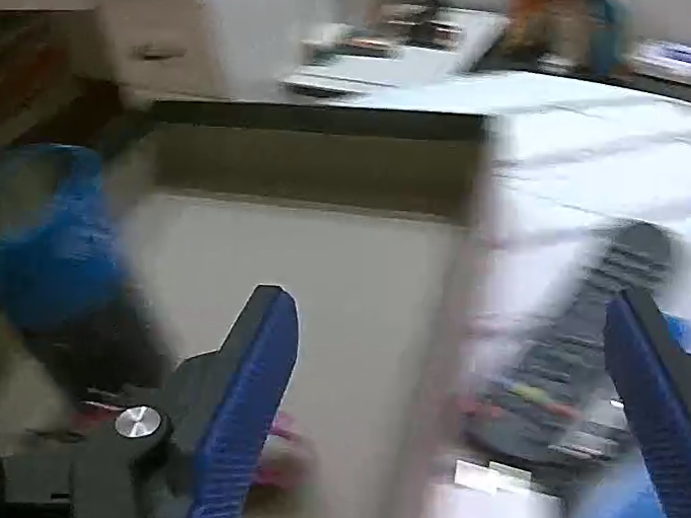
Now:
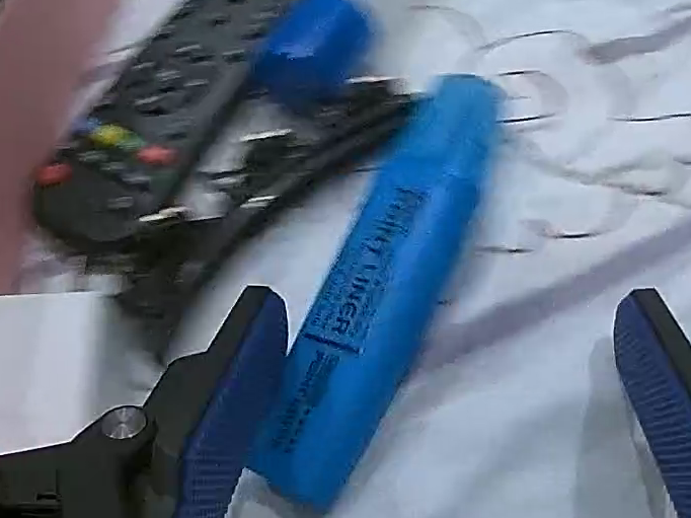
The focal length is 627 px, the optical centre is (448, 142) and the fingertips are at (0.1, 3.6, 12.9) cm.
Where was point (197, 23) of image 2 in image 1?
[581, 321]
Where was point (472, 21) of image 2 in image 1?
out of view
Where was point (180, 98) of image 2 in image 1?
[574, 373]
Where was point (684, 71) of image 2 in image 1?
out of view
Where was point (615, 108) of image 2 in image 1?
out of view
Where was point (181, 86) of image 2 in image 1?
[576, 366]
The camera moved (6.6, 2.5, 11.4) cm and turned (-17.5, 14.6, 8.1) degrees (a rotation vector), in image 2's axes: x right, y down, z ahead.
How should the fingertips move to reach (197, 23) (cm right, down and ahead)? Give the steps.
Match in image 1: (581, 321)
Lens distortion: too large to triangulate
Estimated depth ~ 17.8 cm
Right of the camera ~ -7.7 cm
Down from the camera ~ -3.6 cm
Offset = (right, down, depth) - fingertips = (-7.7, -3.6, 17.8) - (0.1, 3.6, 12.9) = (-7.8, -7.2, 4.9) cm
Would the fingertips close on that exact spot? no
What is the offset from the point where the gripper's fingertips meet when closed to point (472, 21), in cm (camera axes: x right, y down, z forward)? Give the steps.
Match in image 1: out of view, so can't triangulate
Estimated depth ~ 18.9 cm
Right of the camera = (x - centre x) * depth / focal length = (472 - 448) * 18.9 / 627 = 0.7 cm
Down from the camera = (y - centre y) * depth / focal length = (21 - 142) * 18.9 / 627 = -3.6 cm
Offset = (right, down, depth) - fingertips = (0.7, -3.6, 18.9) - (0.1, 3.6, 12.9) = (0.6, -7.2, 6.0) cm
Would the fingertips close on that exact spot? no
